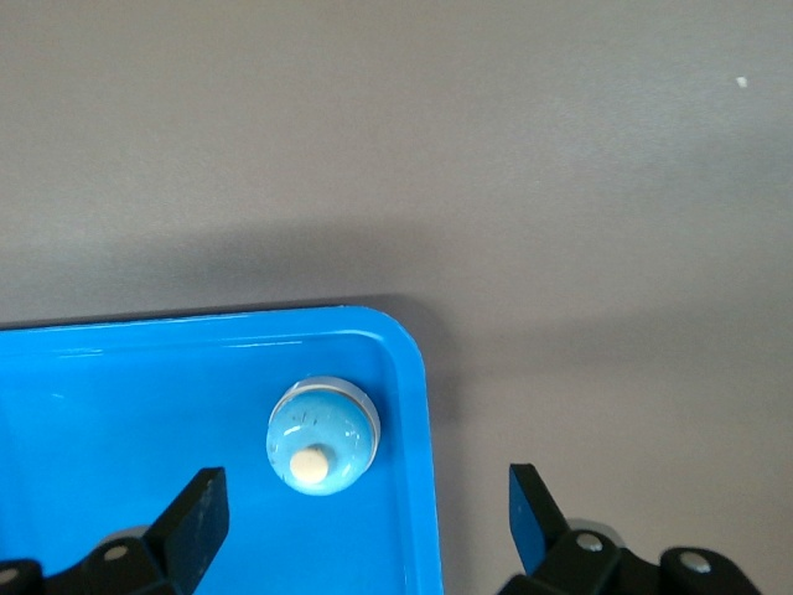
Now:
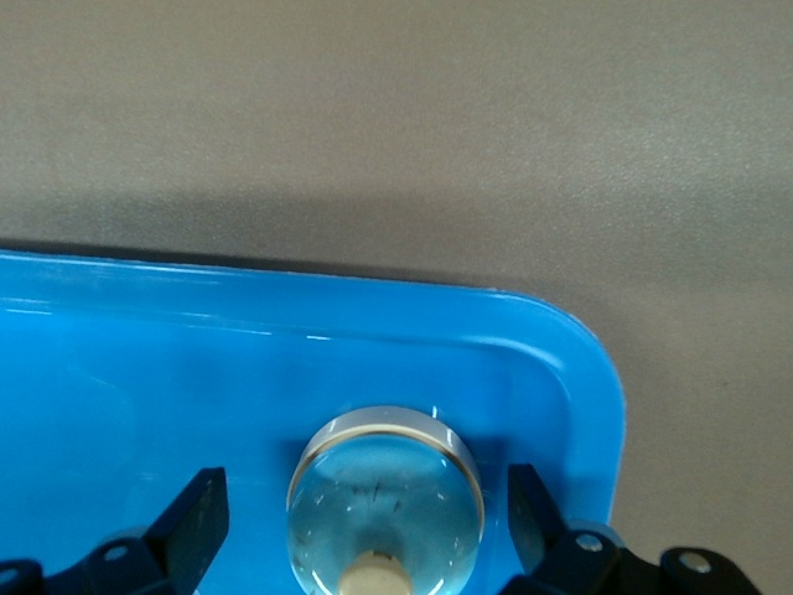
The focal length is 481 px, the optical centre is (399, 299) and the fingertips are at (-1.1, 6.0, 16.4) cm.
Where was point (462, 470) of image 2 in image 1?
[353, 400]
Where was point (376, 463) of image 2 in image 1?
[304, 404]
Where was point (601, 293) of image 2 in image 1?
[420, 295]
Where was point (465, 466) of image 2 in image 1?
[355, 398]
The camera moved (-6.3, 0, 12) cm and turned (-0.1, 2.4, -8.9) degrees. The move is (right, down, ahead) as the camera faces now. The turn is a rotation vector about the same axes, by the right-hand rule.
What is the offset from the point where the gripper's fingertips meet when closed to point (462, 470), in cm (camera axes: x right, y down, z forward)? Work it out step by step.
Match in image 1: (353, 400)
Lens distortion: small
Corrected for the turn = (353, 400) rotated by (0.1, -2.4, 8.9) degrees = (318, 390)
Disparity in x = 318 - 462 = -144 px
Pixels from centre = 318 - 399 = -81 px
Depth = (focal length * move right - pixels from centre * move ahead) / disparity = (481 * (-6.3) - (-81) * 12) / (-144) = (-3030.3 - (-972)) / (-144) = -2058.3 / (-144) = 14.3 cm
Right of the camera = (x - centre x) * depth / focal length = (462 - 399) * 14.3 / 481 = 1.9 cm
Down from the camera = (y - centre y) * depth / focal length = (470 - 299) * 14.3 / 481 = 5.1 cm
Offset = (right, down, depth) - fingertips = (1.9, 5.1, 14.3) - (-1.1, 6.0, 16.4) = (3.0, -0.9, -2.1) cm
Would closing now pinch that exact spot? maybe
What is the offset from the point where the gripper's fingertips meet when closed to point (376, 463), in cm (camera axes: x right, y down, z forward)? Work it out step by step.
Match in image 1: (304, 404)
Lens distortion: small
Corrected for the turn = (304, 404) rotated by (0.1, -2.4, 8.9) degrees = (268, 386)
Disparity in x = 268 - 376 = -108 px
Pixels from centre = 268 - 399 = -131 px
Depth = (focal length * move right - pixels from centre * move ahead) / disparity = (481 * (-6.3) - (-131) * 12) / (-108) = (-3030.3 - (-1572)) / (-108) = -1458.3 / (-108) = 13.5 cm
Right of the camera = (x - centre x) * depth / focal length = (376 - 399) * 13.5 / 481 = -0.6 cm
Down from the camera = (y - centre y) * depth / focal length = (463 - 299) * 13.5 / 481 = 4.6 cm
Offset = (right, down, depth) - fingertips = (-0.6, 4.6, 13.5) - (-1.1, 6.0, 16.4) = (0.5, -1.4, -2.9) cm
Would closing now pinch that exact spot? maybe
